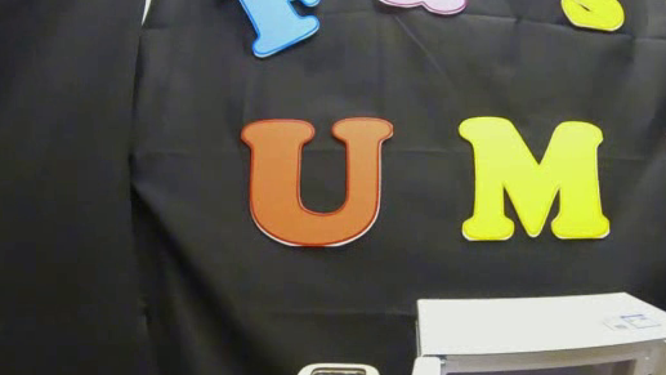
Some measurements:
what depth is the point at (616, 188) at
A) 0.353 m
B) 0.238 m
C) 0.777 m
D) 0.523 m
C
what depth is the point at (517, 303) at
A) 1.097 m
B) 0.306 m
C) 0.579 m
C
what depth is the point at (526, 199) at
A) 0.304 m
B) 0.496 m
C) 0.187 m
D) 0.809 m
D
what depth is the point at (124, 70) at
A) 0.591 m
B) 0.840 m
B
